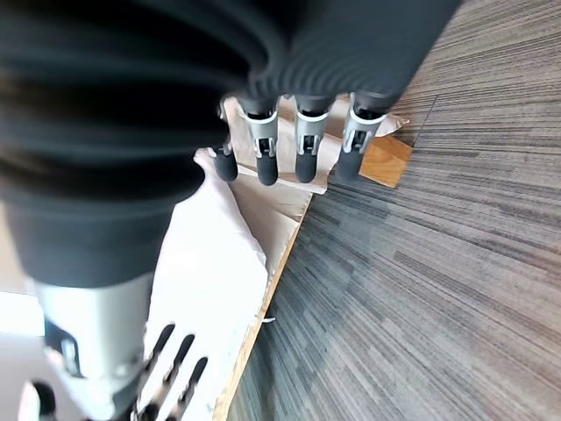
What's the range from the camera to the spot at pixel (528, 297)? Around 42.8 centimeters.
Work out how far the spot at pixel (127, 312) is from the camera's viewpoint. 11.6 centimeters, roughly.
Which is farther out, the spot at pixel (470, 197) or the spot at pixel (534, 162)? The spot at pixel (470, 197) is further.
